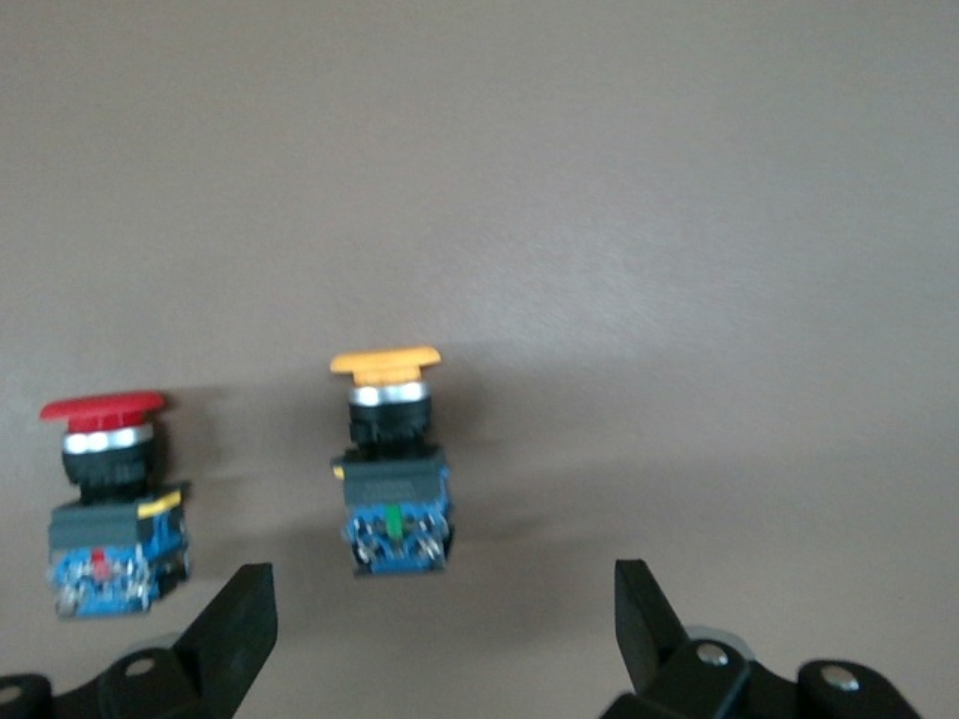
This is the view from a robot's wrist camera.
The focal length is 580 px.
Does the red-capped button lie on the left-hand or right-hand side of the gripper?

left

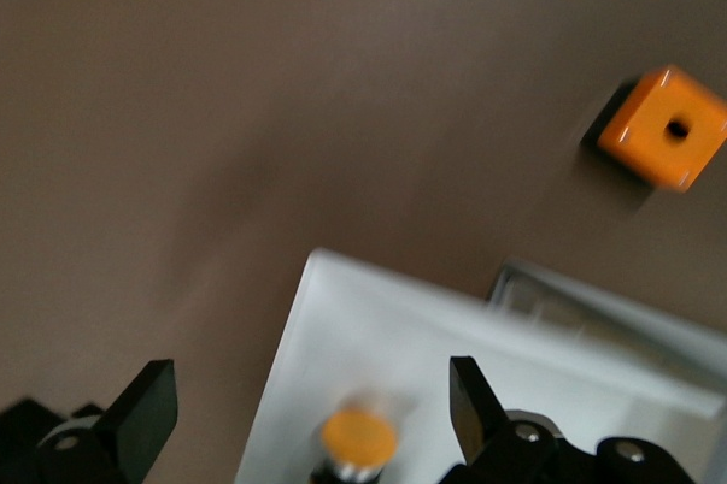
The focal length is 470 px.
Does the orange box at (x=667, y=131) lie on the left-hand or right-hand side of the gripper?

right

